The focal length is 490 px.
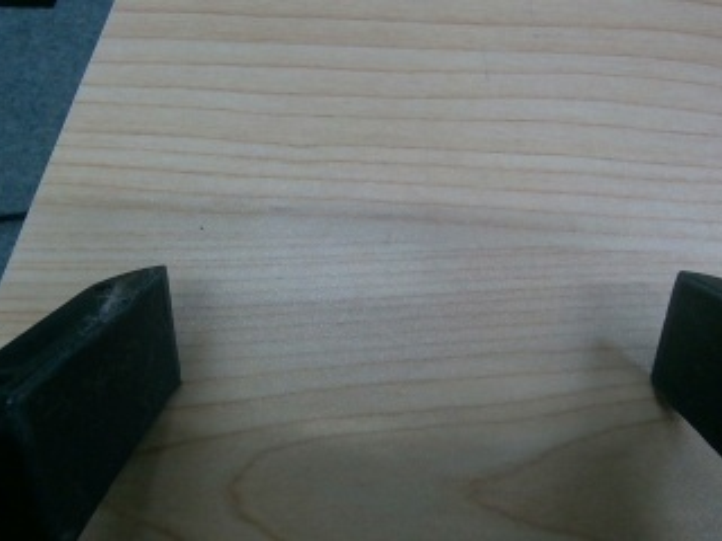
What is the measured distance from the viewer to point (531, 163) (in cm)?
11.9

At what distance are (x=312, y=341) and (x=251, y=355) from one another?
0.042 ft

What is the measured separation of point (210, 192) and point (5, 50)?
1025 millimetres

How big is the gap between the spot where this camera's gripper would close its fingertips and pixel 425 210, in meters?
0.02

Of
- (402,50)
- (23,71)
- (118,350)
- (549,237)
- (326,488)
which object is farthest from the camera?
(23,71)

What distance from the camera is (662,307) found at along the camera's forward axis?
4.08 inches

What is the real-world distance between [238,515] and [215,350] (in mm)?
32

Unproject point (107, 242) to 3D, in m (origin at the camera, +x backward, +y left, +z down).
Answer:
(-0.113, 0.058, -0.006)

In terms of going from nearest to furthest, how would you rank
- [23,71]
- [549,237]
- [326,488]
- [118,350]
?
[118,350] → [326,488] → [549,237] → [23,71]

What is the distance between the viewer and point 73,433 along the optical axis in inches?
2.42

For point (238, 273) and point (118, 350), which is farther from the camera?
point (238, 273)

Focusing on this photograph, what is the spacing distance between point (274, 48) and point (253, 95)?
1.8cm

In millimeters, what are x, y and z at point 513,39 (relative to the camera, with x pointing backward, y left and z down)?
(-136, -43, -65)

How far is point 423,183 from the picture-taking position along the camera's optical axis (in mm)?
117

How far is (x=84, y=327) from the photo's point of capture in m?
0.07

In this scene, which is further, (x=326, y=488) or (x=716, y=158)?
(x=716, y=158)

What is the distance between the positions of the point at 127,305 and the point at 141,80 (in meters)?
0.09

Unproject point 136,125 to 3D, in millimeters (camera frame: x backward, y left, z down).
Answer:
(-126, 58, -37)

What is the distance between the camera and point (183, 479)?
9.2 cm

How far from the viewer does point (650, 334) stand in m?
0.10

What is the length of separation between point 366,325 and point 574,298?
0.149ft

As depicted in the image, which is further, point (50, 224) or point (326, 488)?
point (50, 224)

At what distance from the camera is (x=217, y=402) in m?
0.10

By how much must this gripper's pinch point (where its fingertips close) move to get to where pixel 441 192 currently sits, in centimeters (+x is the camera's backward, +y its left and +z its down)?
(-0.3, -0.7, -2.6)

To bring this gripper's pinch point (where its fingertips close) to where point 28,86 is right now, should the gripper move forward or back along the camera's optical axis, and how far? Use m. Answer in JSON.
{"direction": "forward", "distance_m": 0.720}

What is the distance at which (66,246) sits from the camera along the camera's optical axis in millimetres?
113

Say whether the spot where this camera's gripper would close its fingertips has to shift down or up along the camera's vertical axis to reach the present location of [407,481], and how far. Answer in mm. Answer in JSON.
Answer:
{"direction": "down", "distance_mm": 32}
